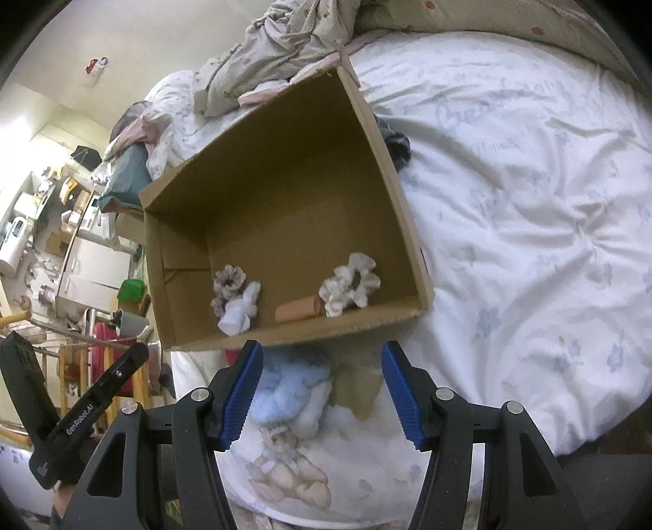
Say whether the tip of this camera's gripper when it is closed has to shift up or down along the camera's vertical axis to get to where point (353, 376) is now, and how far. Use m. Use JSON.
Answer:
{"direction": "down", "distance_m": 0.050}

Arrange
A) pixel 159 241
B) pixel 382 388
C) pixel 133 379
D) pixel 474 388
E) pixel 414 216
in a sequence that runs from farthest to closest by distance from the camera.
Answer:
pixel 133 379, pixel 159 241, pixel 414 216, pixel 382 388, pixel 474 388

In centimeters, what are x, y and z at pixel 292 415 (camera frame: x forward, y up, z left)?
(19.0, -11.2, 2.7)

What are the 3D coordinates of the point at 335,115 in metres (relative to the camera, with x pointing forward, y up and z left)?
(0.195, 0.154, -0.010)

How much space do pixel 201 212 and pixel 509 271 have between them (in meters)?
0.375

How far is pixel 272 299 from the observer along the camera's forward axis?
0.287 m

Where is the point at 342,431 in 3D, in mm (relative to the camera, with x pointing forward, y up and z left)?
(207, -140, -17)

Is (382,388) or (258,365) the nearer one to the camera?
(258,365)

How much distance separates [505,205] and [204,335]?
0.382 m

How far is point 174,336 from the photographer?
264 millimetres

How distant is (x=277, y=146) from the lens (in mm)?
227

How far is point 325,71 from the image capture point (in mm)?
136

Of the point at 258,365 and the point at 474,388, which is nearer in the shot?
the point at 258,365

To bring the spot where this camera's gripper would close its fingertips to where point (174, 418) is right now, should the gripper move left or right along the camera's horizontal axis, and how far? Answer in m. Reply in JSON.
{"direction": "left", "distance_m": 0.049}

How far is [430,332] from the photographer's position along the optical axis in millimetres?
197

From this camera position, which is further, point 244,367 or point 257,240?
point 257,240

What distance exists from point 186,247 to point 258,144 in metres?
0.181

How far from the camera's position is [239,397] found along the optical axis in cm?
8.2

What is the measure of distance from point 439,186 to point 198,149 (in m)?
0.753

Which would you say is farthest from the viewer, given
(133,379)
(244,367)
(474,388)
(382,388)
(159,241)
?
(133,379)

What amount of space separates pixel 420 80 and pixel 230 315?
41.2cm

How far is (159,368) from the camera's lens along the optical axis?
129.8 centimetres

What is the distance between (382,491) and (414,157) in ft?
1.146

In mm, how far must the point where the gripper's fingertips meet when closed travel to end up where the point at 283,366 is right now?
98

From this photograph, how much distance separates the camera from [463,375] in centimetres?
16.8

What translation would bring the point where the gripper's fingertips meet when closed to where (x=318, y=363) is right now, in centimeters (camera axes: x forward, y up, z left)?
(8.6, -3.5, 0.6)

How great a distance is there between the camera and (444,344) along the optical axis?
186 millimetres
